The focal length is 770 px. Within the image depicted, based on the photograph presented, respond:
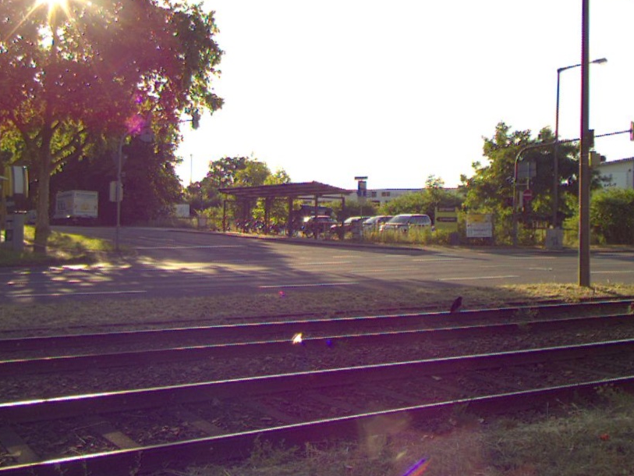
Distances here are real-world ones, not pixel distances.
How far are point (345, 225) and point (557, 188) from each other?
46.0 ft

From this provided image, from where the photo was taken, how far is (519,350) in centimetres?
915

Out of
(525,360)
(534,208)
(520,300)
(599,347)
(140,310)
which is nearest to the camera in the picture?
(525,360)

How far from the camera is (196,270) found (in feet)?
71.6

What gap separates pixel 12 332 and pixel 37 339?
0.31m

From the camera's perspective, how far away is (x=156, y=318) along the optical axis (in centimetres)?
1080

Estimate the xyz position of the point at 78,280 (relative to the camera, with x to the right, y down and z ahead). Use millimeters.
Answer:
(-5655, 965, 17660)

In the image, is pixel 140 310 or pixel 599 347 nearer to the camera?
pixel 599 347

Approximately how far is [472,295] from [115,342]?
7.70 m

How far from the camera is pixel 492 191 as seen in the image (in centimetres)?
4886

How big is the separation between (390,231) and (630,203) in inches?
707

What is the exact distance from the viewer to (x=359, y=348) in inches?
361

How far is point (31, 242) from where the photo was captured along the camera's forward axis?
33040 millimetres

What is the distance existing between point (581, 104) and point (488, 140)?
107ft

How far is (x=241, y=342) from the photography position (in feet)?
29.6

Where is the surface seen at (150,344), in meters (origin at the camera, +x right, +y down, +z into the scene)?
(-2.05, 1.25, 9.25)

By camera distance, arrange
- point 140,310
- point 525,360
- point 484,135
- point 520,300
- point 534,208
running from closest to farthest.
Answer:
point 525,360 < point 140,310 < point 520,300 < point 484,135 < point 534,208

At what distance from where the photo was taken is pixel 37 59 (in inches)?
1446

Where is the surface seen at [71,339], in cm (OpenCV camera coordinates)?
(-305, 122, 928)

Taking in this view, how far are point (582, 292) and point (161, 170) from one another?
2492 inches

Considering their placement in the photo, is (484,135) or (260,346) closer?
(260,346)

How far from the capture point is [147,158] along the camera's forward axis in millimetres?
73788
